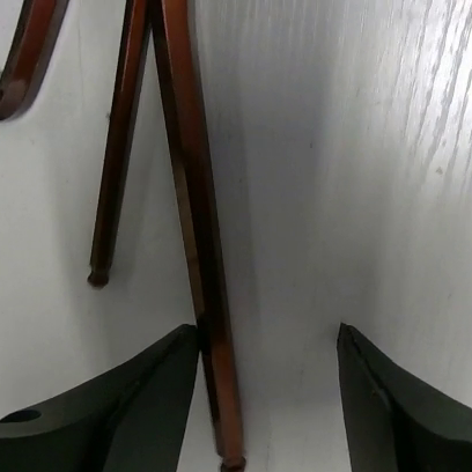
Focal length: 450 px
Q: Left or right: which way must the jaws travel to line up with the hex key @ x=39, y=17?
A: left
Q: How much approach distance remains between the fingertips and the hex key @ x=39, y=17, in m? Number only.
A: 0.048
